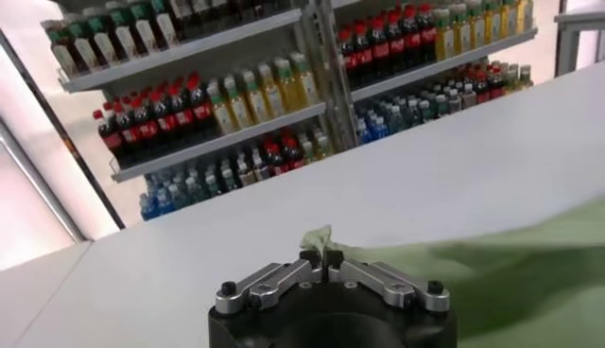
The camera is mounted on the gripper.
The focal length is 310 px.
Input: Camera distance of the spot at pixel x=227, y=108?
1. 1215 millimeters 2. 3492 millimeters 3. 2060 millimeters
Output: 1.
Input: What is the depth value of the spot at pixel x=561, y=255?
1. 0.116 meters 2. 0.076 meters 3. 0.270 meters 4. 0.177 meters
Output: 3.
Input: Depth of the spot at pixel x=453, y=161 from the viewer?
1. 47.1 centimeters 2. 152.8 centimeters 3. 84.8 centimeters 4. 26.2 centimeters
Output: 1.
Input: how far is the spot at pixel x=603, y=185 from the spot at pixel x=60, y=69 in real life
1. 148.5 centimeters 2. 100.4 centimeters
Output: 1.
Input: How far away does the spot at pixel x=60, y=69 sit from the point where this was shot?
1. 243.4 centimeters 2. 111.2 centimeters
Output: 2.
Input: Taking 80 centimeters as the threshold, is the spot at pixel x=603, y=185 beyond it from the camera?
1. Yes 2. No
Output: 2.
